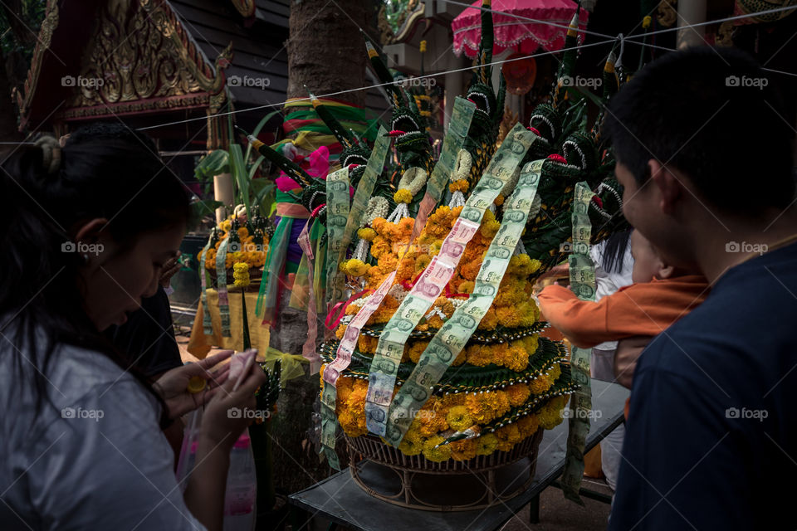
1. How long is the woven basket? Roughly is fine.
about 0.5 meters
2. What's the camera depth reading for the woven basket? Roughly is fine.
about 1.9 meters
3. Please tell me the depth of the person in orange shirt as seen from the camera. Roughly is fine.
about 1.5 meters
